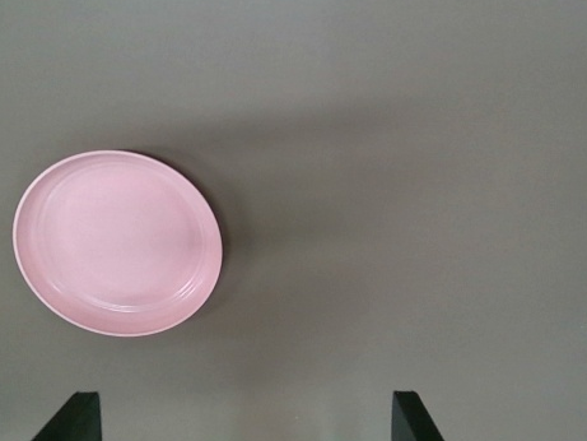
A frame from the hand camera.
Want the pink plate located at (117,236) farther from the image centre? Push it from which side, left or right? Right
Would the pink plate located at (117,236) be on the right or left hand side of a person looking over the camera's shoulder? Left
